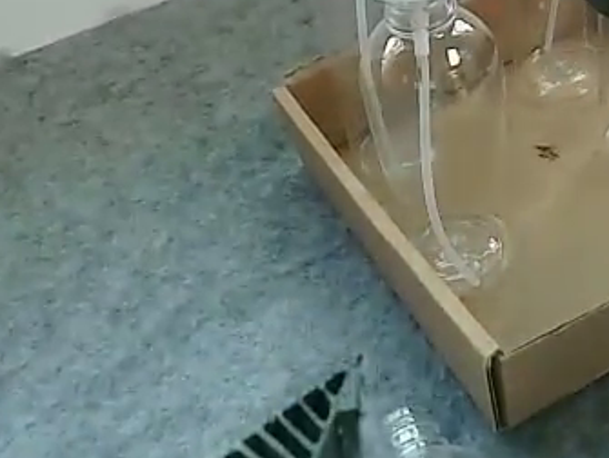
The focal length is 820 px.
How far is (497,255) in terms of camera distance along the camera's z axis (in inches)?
11.15

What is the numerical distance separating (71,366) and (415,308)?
0.12 meters

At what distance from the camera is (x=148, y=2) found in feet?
1.50

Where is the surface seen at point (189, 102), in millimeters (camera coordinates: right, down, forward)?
(-52, -58, 388)

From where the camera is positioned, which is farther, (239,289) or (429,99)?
(239,289)

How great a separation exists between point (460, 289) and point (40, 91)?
248mm

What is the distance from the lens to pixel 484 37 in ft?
0.75

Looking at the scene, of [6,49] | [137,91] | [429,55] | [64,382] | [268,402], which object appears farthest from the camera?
[6,49]

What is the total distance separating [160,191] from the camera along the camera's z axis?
1.150 feet

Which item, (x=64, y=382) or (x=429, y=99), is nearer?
(x=429, y=99)

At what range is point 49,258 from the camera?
339 millimetres

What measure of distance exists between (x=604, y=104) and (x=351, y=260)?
0.12 metres

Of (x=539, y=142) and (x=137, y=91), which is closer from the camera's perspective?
(x=539, y=142)

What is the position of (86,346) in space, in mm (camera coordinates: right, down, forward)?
(-78, 42, 303)

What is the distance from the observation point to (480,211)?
0.30 m

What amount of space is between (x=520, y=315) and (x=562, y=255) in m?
0.03

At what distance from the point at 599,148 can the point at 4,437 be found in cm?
23.6

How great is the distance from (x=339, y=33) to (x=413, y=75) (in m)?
0.07

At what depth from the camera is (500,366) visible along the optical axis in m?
0.21

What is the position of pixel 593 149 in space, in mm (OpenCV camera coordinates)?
(110, -30, 306)

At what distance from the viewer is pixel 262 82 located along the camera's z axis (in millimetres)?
386

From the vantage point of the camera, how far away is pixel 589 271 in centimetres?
27.0

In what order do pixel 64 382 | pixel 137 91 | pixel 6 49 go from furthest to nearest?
pixel 6 49, pixel 137 91, pixel 64 382
